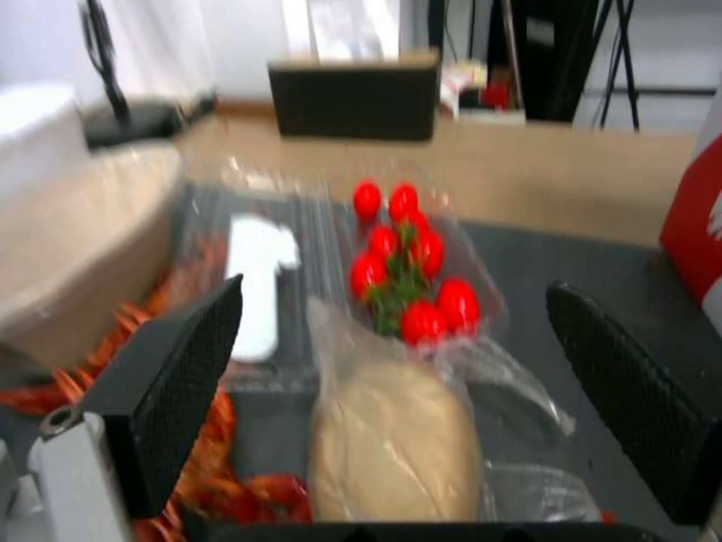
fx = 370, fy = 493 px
**Question:** Find the depth of point [245, 406].
**Answer:** 8.5 inches.

**Question:** I need to know which is nearer the camera, point [564, 95] or point [642, 341].
**Answer:** Point [642, 341].

**Question:** 13 inches — is point [620, 148] closer than that to the camera?
**Answer:** Nope.

**Question:** Point [581, 329] nearer to the lens than point [308, 28]?
**Answer:** Yep.

